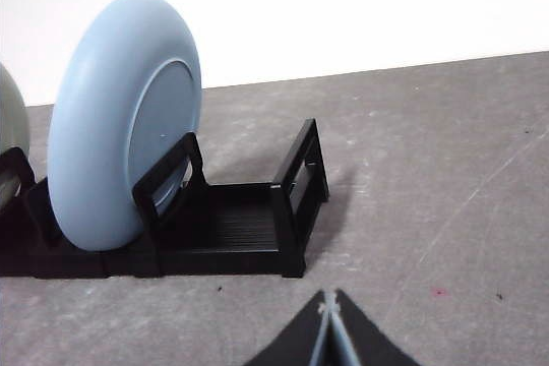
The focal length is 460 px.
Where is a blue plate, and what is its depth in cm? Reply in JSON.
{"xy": [129, 97], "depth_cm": 29.2}
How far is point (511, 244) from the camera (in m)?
0.333
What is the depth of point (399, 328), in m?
0.284
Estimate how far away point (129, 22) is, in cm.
28.8
